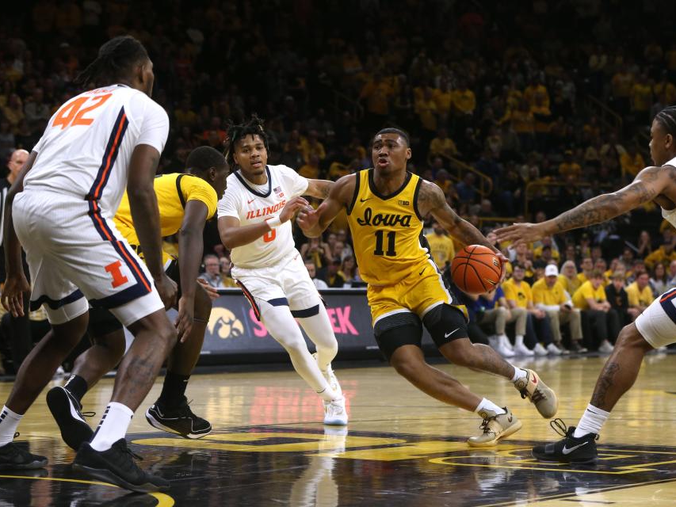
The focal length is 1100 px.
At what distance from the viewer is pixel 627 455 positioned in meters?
6.18

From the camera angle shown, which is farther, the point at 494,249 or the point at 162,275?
the point at 494,249

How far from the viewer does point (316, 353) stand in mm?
8806

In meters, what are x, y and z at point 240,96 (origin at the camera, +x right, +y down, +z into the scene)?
(-1.89, -3.04, 21.29)

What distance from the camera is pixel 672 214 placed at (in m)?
6.17

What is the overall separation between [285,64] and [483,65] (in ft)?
19.0

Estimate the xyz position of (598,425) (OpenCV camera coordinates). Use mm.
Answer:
(1432, 947, 6036)

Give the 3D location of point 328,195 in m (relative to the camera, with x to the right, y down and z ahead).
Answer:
(-0.07, -0.40, 7.60)

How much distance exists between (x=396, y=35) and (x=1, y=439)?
21.4 m

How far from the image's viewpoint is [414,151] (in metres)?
24.0

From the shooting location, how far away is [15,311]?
5930 millimetres

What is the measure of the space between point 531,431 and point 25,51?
1345cm

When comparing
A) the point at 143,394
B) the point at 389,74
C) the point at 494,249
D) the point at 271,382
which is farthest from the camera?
the point at 389,74

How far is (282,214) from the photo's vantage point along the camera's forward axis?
6.96 m

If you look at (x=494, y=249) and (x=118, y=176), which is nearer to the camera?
(x=118, y=176)

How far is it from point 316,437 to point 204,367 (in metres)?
7.46

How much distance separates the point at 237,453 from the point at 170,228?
153 cm

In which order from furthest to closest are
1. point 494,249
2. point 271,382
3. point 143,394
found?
1. point 271,382
2. point 494,249
3. point 143,394

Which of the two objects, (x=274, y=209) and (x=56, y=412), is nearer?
(x=56, y=412)

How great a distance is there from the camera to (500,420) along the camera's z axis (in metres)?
6.85

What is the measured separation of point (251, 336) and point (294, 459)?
8.56 metres

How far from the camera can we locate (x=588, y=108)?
90.0 feet

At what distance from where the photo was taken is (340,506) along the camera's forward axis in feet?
15.1
